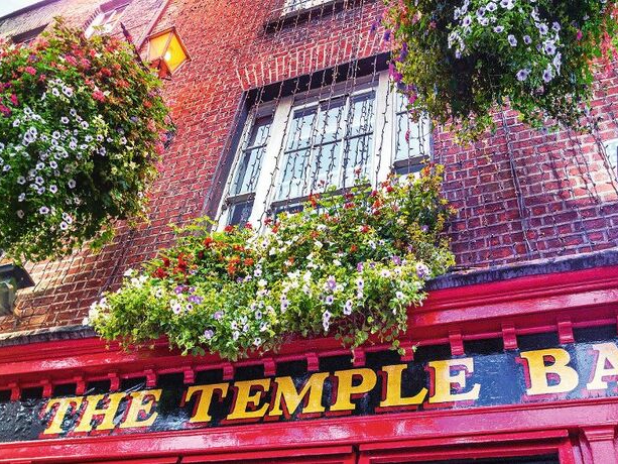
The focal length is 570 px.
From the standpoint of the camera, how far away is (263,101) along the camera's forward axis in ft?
25.2

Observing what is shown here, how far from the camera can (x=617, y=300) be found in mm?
3497

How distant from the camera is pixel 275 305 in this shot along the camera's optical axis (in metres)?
4.19

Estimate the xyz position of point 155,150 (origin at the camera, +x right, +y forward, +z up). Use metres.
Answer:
(-1.69, 6.32, 0.90)

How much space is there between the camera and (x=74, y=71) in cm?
574

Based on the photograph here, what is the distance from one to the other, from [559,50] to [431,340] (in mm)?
2231

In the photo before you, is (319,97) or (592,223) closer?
(592,223)

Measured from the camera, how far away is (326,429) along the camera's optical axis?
395cm

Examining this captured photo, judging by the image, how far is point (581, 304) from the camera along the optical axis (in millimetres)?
3579

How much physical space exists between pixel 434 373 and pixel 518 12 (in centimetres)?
251

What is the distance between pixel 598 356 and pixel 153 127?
16.1 ft

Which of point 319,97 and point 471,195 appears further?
point 319,97

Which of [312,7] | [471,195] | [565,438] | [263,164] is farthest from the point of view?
[312,7]

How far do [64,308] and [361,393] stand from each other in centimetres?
361

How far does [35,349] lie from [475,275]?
3873 millimetres

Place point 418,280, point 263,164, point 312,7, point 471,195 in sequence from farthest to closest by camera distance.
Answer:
point 312,7 > point 263,164 > point 471,195 > point 418,280

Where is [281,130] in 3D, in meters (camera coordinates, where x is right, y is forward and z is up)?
(-0.34, 7.06, 1.26)

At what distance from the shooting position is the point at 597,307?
3.57 meters

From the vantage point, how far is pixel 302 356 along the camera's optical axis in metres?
4.37

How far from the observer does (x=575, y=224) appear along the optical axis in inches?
169

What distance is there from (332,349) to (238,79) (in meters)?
4.78

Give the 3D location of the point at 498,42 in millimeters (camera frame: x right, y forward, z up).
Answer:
(1265, 3721, 1261)

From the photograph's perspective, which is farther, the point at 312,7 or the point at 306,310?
the point at 312,7
